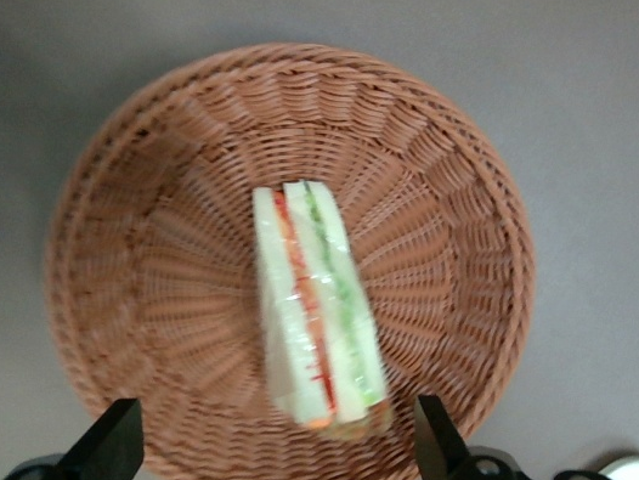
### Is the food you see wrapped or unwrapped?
It is wrapped in clear plastic.

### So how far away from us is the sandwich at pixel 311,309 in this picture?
23.9 centimeters.

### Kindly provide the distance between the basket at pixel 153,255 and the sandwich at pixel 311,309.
13.3 centimeters.

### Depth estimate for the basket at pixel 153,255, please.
31.6 centimeters.

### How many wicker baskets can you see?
Just one.

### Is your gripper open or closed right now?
My gripper is open, with its two fingers apart.

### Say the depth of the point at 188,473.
30.6 centimeters.

